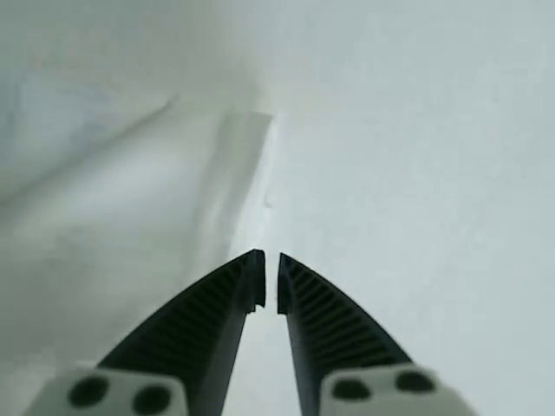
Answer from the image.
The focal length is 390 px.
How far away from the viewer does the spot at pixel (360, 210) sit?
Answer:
Roughly 19.2 cm.
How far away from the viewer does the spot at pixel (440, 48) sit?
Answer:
Roughly 17.2 cm.
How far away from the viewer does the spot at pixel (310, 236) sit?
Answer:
Roughly 19.4 cm.
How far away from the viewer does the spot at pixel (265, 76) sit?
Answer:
Roughly 17.2 cm.
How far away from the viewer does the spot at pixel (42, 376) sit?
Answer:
Roughly 21.0 cm.
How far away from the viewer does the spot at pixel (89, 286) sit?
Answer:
Roughly 19.7 cm.
